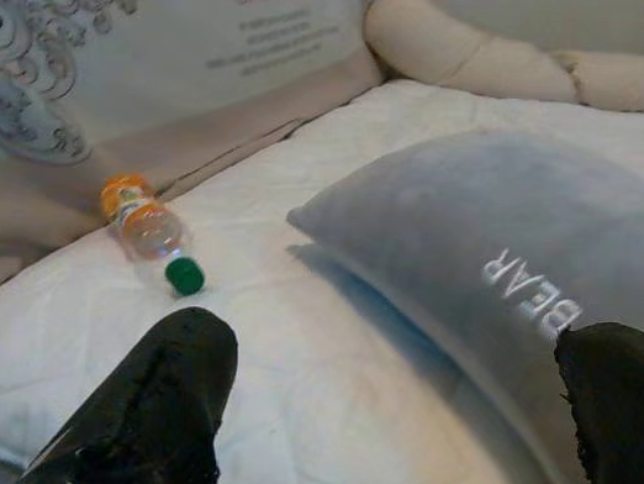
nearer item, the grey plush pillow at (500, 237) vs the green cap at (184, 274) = grey plush pillow
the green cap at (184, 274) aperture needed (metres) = 0.027
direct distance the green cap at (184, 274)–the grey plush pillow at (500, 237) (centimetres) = 26.4
